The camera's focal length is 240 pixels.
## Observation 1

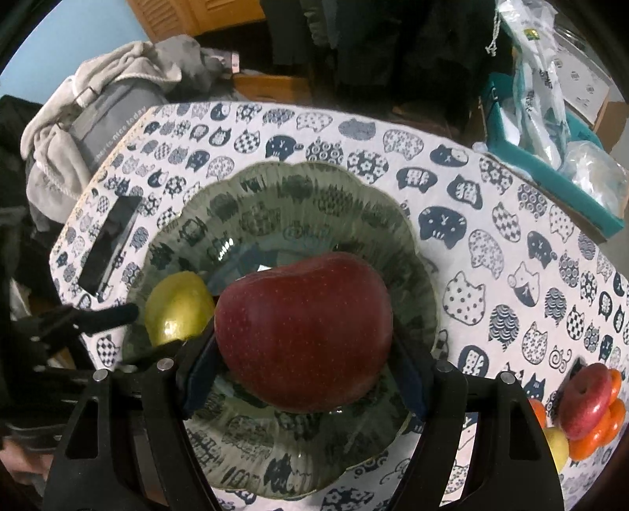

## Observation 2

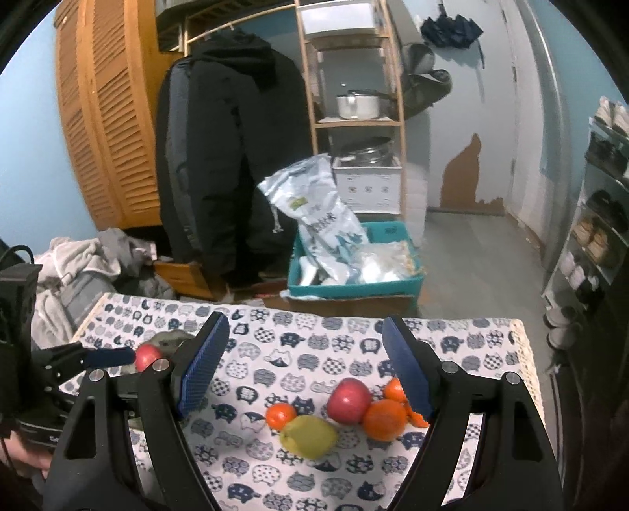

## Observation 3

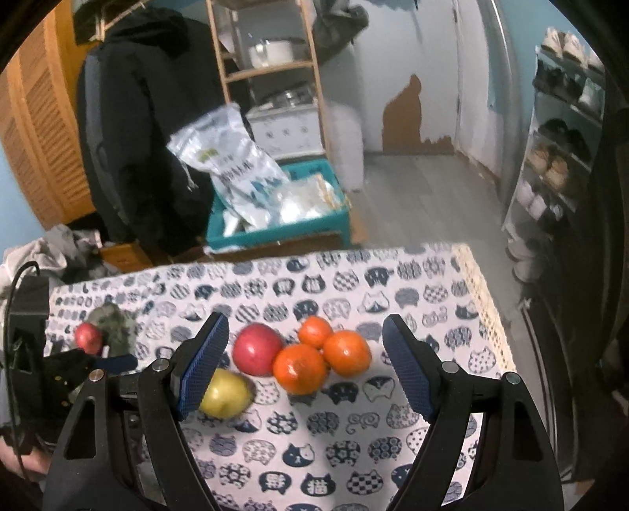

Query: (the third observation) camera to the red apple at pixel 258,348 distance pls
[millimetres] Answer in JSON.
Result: {"value_mm": 281}
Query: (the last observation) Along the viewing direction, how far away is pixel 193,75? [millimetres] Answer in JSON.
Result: {"value_mm": 527}
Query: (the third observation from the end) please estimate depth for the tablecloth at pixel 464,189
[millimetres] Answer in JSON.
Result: {"value_mm": 178}
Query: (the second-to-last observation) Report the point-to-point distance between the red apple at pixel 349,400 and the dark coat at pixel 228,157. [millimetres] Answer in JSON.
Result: {"value_mm": 617}
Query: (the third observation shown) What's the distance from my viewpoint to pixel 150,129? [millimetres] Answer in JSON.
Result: {"value_mm": 475}
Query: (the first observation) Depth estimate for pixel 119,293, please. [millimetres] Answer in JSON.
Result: {"value_mm": 223}
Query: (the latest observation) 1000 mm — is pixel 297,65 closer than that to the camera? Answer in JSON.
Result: {"value": true}
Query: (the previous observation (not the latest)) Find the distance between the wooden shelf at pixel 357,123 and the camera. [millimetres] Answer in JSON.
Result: {"value_mm": 675}
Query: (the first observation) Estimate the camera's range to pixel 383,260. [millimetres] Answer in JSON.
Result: {"value_mm": 174}
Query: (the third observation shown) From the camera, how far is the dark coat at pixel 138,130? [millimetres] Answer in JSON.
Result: {"value_mm": 452}
